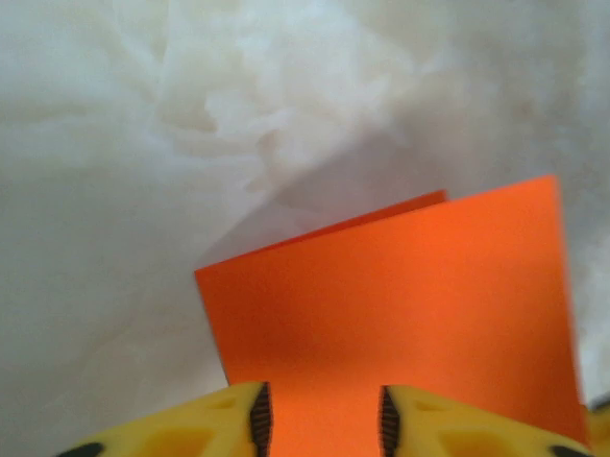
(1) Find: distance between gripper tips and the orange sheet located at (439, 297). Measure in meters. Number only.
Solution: 0.042
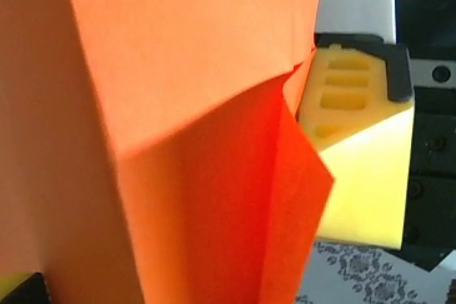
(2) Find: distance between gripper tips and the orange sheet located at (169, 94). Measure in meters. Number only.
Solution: 0.043
